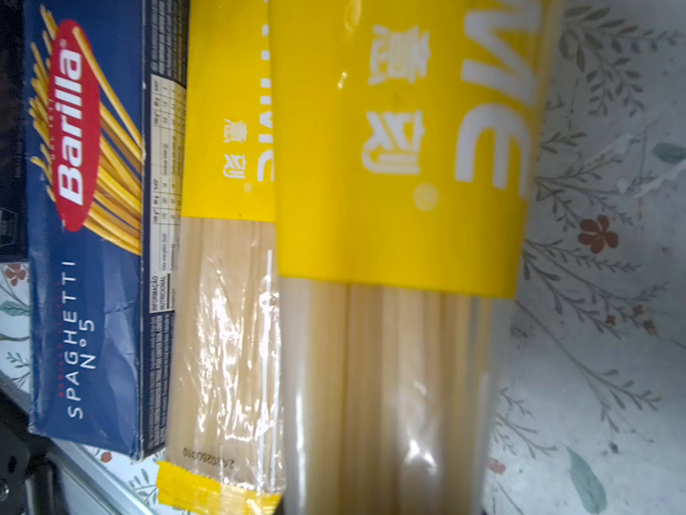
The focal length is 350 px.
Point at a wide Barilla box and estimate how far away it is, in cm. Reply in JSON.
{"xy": [106, 4], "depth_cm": 14.6}
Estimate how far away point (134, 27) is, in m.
0.15
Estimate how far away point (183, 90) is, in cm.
16.1
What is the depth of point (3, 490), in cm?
20.6
